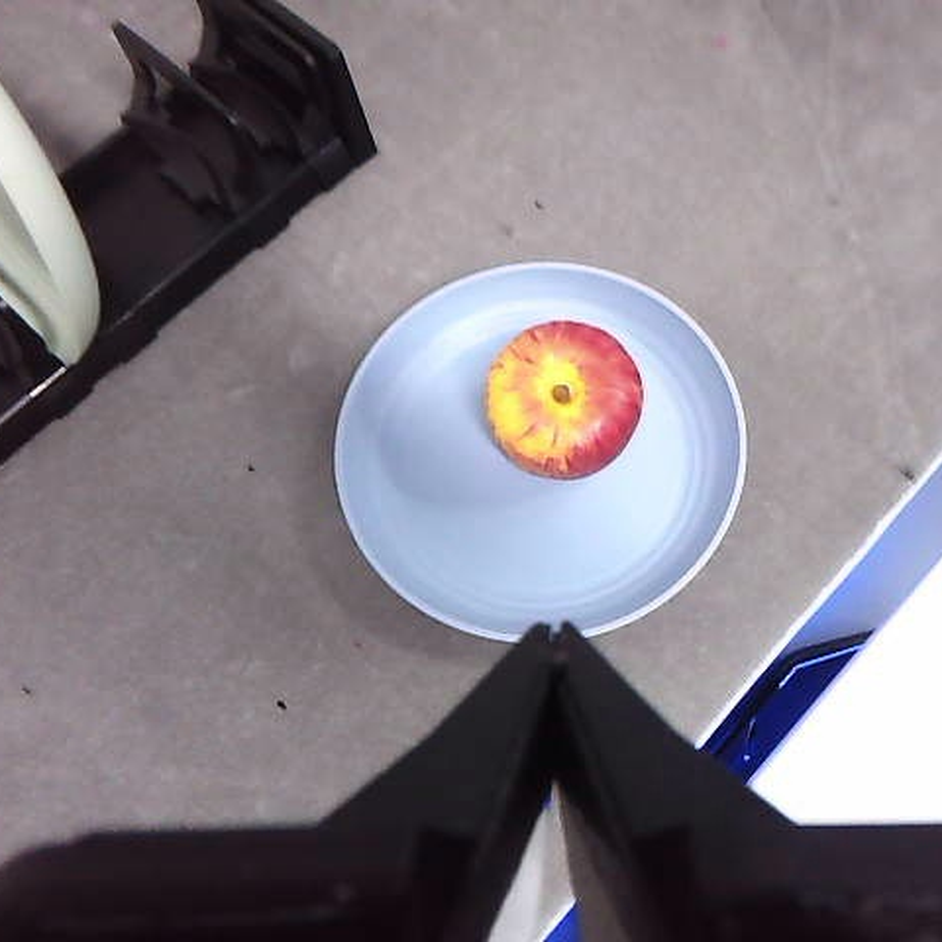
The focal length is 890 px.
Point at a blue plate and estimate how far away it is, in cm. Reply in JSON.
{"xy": [442, 511], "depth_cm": 43.6}
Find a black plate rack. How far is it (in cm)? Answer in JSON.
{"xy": [207, 177], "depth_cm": 50.2}
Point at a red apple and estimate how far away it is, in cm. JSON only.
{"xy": [562, 399], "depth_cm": 39.6}
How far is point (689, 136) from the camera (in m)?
0.52
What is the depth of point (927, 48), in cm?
52.9
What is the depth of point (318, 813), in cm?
40.0
